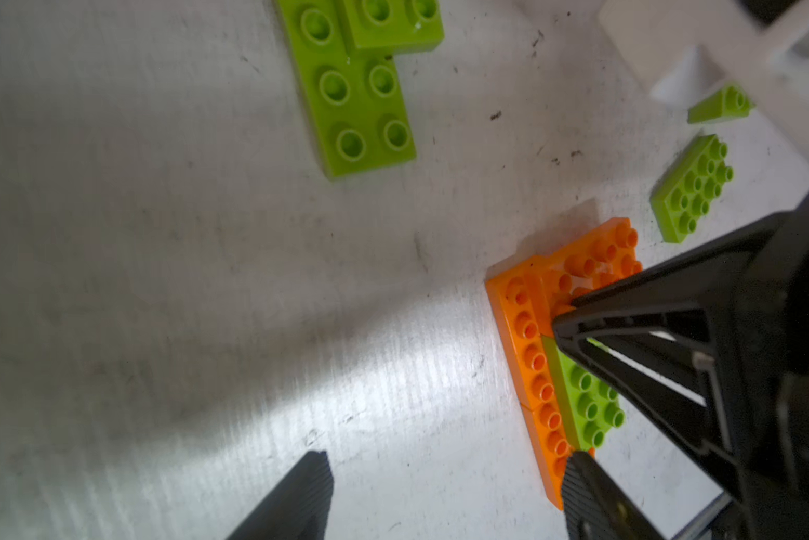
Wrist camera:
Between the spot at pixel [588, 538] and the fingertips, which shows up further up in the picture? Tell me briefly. In the picture, the fingertips appear further up.
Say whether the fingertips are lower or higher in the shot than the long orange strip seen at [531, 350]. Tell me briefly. The fingertips are lower in the shot.
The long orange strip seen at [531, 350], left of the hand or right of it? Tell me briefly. Right, as far as I can tell.
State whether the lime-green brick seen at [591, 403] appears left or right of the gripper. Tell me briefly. The lime-green brick seen at [591, 403]? right.
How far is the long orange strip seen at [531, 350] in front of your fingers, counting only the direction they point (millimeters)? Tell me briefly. Approx. 67 mm.
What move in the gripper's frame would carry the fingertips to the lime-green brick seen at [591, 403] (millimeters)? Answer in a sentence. Move 73 mm to the right, 47 mm down and 67 mm forward.
